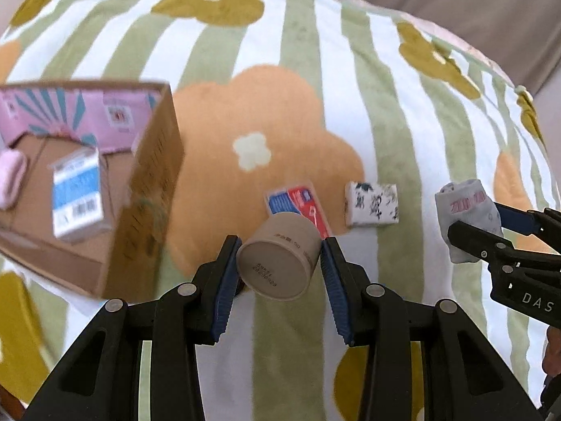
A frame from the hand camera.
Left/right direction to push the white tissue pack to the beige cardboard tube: left.
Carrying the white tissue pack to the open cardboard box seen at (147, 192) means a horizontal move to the left in the frame.
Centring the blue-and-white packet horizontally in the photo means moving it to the right.
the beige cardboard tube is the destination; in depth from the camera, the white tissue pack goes closer
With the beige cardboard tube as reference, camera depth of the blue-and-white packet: farther.
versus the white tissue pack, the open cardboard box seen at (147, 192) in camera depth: closer
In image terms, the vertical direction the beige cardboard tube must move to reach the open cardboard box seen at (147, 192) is up.
